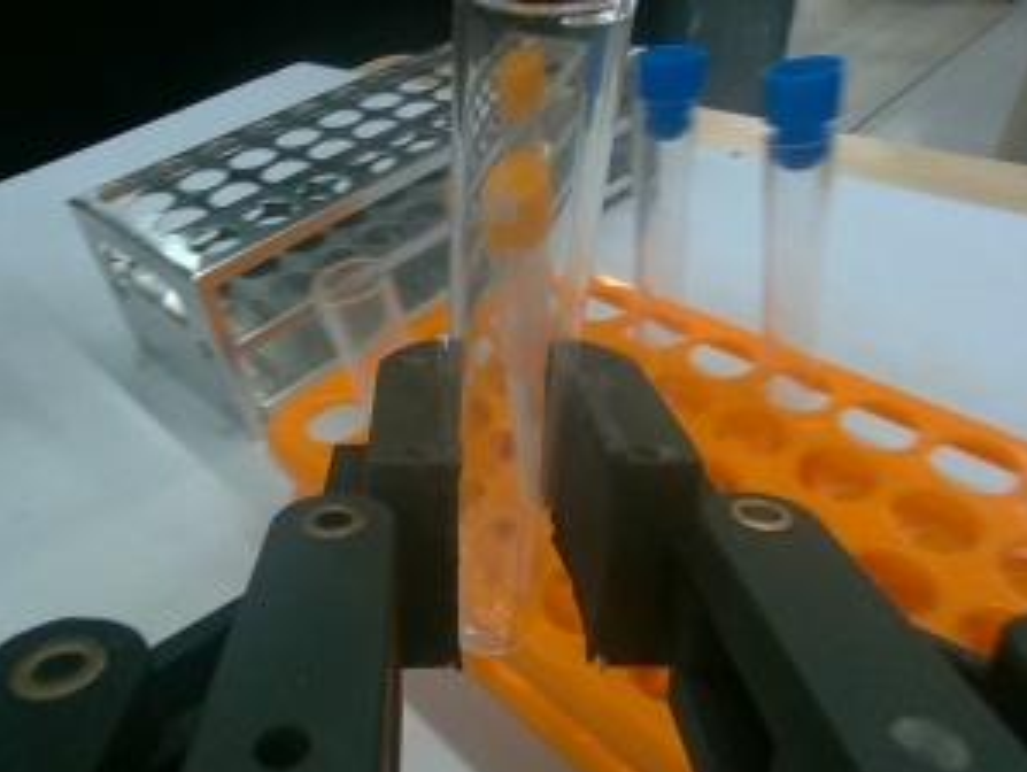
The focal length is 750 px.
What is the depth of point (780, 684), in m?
0.056
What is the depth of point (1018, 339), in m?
0.278
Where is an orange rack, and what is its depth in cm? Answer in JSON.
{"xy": [994, 532], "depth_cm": 16.1}
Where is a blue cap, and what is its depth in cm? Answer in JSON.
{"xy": [673, 63], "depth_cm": 18.0}
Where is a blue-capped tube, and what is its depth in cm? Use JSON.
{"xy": [801, 80], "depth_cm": 15.3}
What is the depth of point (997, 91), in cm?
206.6
